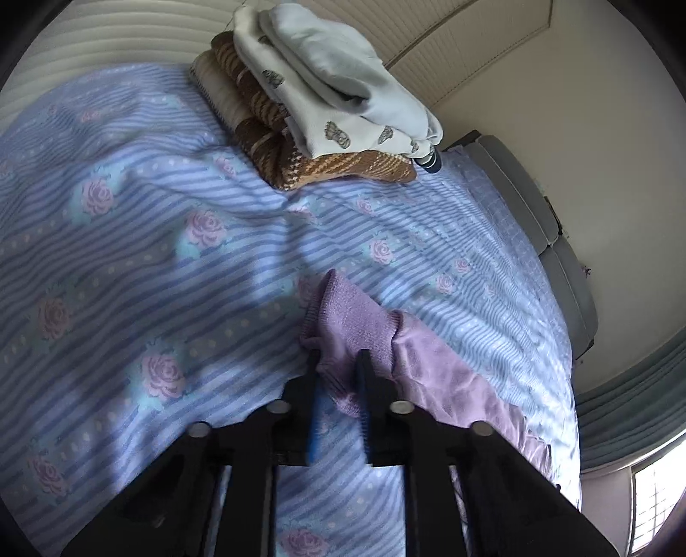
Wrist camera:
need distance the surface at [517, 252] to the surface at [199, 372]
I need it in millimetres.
About 1350 millimetres
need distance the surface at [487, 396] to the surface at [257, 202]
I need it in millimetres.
About 238 millimetres
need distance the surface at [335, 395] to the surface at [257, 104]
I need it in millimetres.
About 199 millimetres
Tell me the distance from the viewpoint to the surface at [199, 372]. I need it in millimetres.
About 95 millimetres
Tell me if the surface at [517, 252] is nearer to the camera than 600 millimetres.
No
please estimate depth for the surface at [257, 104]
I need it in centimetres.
About 15.3 centimetres
